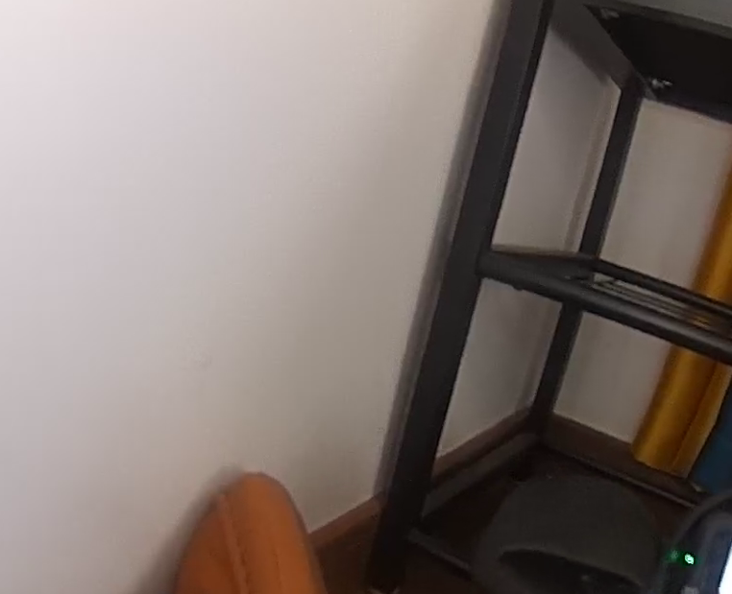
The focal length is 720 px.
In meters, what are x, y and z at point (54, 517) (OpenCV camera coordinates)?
(-0.124, 0.081, 0.253)

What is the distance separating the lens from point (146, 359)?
0.922 feet

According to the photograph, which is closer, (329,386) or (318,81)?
(318,81)

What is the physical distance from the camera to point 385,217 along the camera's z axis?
407 mm

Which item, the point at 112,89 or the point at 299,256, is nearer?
the point at 112,89

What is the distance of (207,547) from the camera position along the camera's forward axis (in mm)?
287

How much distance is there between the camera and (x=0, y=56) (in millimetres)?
192

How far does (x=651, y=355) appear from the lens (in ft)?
2.395

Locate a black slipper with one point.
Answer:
(566,548)

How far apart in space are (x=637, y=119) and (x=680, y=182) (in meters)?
0.081

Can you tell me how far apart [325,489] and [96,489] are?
189 millimetres

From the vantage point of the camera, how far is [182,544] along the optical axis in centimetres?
32.4

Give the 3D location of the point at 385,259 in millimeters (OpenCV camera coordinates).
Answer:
(11, -22, 420)

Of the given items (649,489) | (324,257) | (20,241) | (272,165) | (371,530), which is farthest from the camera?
(649,489)

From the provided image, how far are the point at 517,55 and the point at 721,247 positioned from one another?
37.3cm

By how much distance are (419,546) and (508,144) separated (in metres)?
0.280

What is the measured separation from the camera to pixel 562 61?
558 millimetres

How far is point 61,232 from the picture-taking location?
0.761 ft
